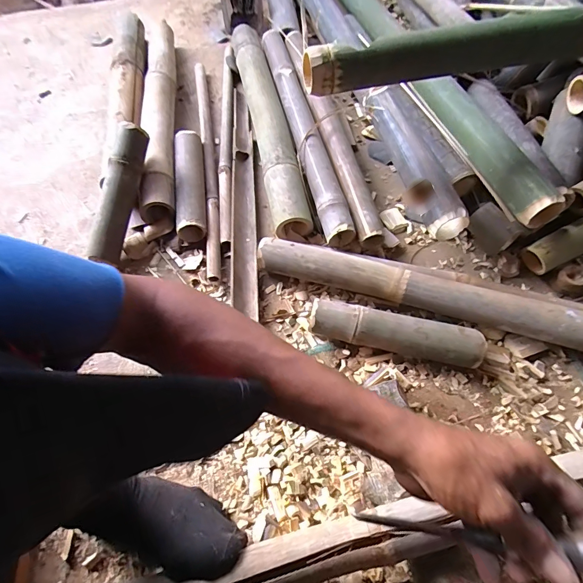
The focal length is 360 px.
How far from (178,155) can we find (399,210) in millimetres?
467

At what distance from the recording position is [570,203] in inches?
23.34

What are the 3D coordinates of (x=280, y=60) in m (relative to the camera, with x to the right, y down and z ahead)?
(-0.025, -0.540, 0.836)

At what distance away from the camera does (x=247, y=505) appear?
0.495 meters

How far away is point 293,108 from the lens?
76.8 cm

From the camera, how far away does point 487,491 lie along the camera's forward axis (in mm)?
239

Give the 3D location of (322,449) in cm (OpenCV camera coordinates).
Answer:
(4.5, 23.0, 52.1)

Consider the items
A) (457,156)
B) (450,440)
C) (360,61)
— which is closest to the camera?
(450,440)

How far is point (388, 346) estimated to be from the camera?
554 millimetres

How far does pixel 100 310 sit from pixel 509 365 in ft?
1.867

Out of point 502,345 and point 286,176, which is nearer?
point 502,345

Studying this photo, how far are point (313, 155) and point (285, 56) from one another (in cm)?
32.7

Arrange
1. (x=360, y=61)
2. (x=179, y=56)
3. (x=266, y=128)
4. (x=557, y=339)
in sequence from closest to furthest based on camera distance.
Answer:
(x=360, y=61) < (x=557, y=339) < (x=266, y=128) < (x=179, y=56)

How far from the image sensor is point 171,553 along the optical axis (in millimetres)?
416

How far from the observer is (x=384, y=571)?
45.7 centimetres

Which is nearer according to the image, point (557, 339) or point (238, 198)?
point (557, 339)

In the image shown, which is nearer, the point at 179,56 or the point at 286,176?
the point at 286,176

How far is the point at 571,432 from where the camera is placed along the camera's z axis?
514mm

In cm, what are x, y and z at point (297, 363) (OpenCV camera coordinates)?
(0.4, 5.7, 28.5)

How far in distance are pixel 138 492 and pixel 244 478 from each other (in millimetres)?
140

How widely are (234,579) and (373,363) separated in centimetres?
32.8

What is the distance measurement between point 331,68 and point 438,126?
12.81 inches

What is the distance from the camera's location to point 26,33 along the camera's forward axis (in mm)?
1058
